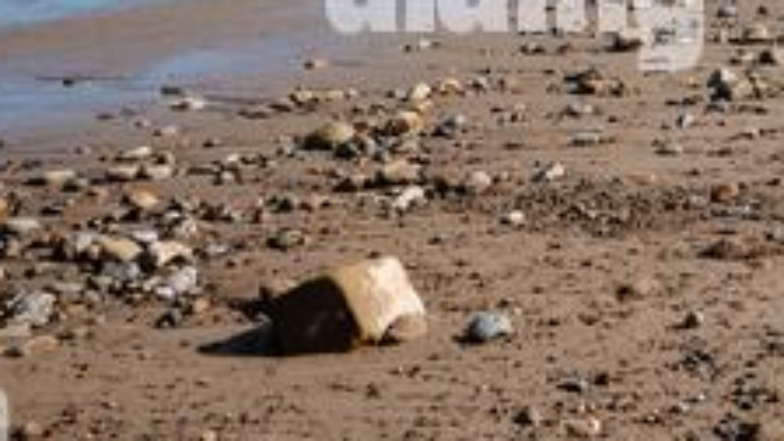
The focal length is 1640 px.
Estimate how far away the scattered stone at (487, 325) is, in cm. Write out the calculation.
Edge pixels: (462, 333), (514, 329)
Physical size ≈ 24.4 cm
Size in pixels = sqrt((514 - 462)^2 + (333 - 329)^2) = 52 px
Depth = focal length * physical size / size in pixels = 1640 * 24.4 / 52 = 769.5 cm
